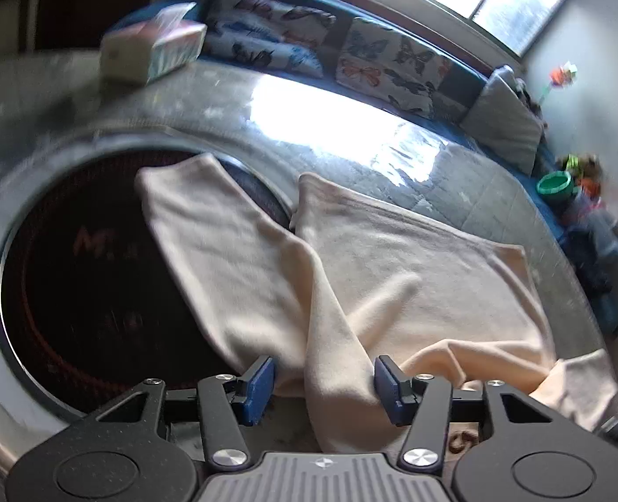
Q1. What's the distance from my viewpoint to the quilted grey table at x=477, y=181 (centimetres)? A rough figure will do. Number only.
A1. 47

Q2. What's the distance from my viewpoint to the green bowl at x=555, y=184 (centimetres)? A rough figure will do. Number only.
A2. 158

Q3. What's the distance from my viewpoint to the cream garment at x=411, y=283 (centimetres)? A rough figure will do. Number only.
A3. 25

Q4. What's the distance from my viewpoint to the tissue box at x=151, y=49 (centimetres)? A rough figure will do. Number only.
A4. 29

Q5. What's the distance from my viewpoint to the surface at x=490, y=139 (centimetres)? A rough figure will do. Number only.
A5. 176

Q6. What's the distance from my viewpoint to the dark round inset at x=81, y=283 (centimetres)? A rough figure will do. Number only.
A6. 17

